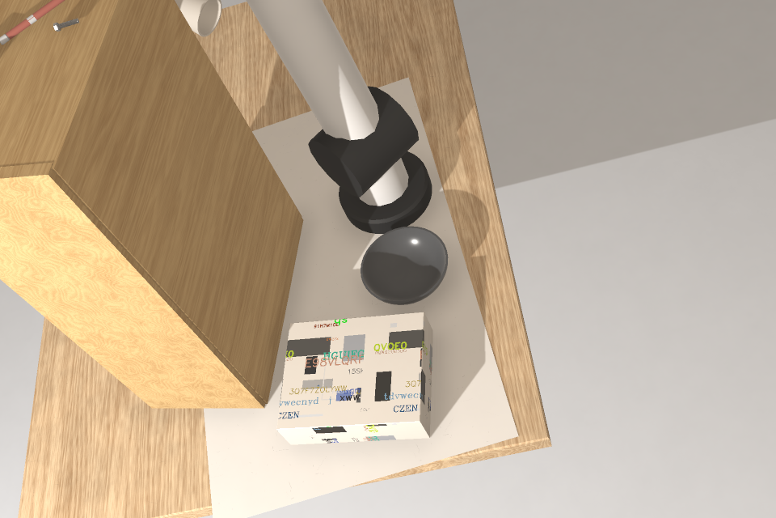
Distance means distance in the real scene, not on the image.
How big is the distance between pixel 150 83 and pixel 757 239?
4.680ft

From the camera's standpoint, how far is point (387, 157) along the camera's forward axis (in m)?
1.258

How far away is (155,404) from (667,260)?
1.181m

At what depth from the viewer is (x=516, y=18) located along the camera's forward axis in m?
2.496

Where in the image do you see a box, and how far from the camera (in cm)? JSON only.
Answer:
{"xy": [357, 380], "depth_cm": 117.7}

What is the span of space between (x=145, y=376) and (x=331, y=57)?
1.589 ft

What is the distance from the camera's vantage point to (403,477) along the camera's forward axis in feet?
6.125

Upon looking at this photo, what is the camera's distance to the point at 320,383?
1.189 m

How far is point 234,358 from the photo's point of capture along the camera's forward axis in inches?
45.80

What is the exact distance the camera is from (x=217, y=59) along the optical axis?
1.682 m

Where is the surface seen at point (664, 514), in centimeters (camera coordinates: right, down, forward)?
(51.6, 47.6, 169.4)

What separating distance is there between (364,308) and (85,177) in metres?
0.520

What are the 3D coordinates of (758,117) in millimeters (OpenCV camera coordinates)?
(863, -329, 2112)

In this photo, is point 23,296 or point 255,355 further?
point 255,355

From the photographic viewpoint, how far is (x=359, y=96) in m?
1.200

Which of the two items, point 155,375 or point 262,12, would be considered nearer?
point 262,12

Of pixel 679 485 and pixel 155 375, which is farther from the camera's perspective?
pixel 679 485

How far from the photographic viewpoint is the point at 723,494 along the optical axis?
168.6cm
